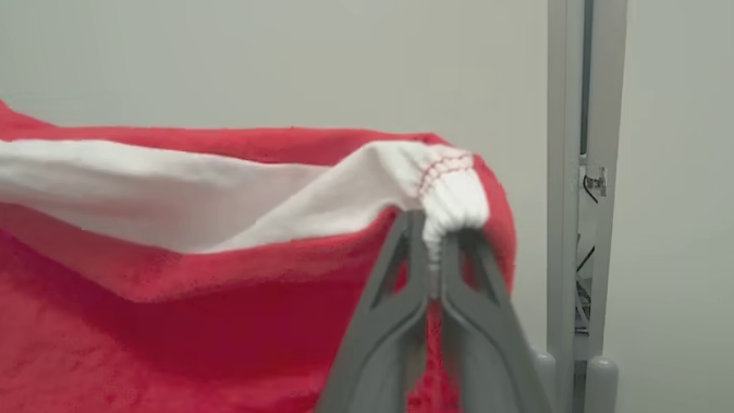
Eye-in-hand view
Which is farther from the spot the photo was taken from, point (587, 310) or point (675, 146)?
point (587, 310)

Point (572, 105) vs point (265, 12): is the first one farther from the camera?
no

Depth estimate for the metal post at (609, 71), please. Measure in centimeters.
51.4

